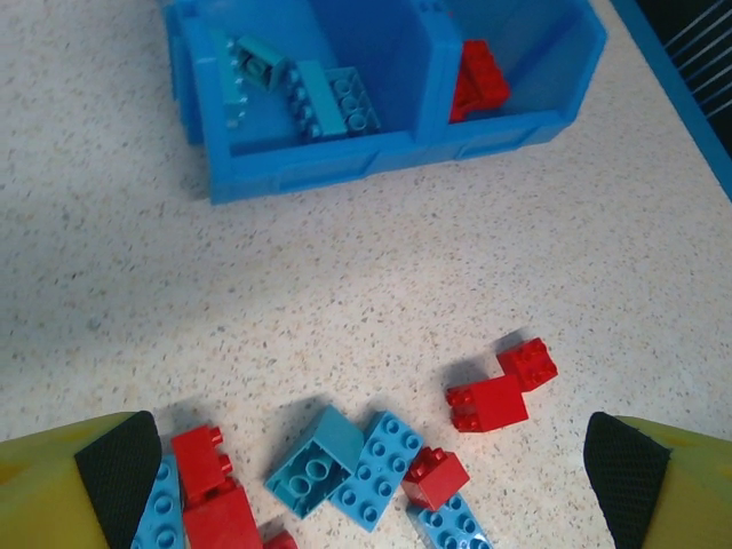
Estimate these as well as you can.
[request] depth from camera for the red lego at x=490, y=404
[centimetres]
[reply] 29.4 centimetres.
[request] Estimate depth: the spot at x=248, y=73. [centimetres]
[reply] The depth is 34.3 centimetres.
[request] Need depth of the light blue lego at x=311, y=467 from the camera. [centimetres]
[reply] Close to 25.4 centimetres.
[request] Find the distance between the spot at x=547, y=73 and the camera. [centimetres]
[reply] It's about 37.9 centimetres away.
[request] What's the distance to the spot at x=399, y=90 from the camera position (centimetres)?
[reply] Depth: 31.4 centimetres.
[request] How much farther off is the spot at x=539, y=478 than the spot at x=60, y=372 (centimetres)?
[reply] Close to 7.5 centimetres.
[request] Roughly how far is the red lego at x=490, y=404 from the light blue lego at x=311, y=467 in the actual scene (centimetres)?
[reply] About 12.3 centimetres.
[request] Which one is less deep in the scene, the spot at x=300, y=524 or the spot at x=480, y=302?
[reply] I'd say the spot at x=300, y=524.
